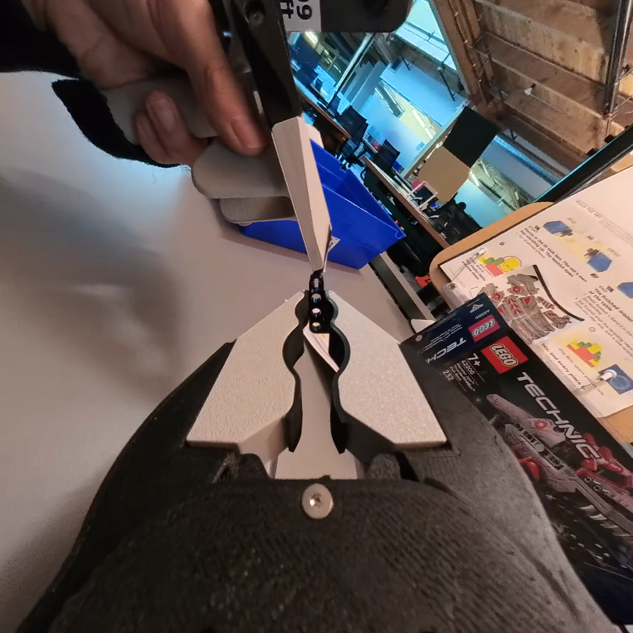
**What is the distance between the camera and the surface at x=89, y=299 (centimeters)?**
16.7 centimeters

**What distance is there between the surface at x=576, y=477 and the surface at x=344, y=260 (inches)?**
15.3 inches

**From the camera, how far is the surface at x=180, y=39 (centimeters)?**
11.1 centimeters

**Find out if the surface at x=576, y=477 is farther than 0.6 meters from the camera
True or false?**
false

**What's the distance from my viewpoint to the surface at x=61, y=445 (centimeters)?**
12.0 centimeters

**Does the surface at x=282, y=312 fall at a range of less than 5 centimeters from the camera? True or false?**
false

